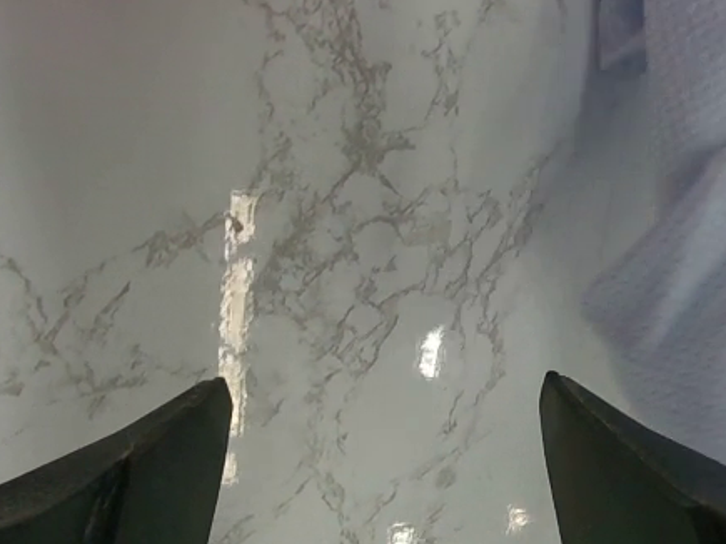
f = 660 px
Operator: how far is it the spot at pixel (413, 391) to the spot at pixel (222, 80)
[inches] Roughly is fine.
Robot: ~7 inches
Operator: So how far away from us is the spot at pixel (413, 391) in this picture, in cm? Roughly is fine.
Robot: ~32 centimetres
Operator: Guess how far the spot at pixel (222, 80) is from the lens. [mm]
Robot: ~243 millimetres
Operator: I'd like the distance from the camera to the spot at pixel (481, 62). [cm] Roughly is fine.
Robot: ~29 centimetres
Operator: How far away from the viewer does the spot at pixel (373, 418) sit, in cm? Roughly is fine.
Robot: ~31 centimetres
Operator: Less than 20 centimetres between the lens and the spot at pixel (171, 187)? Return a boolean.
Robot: false
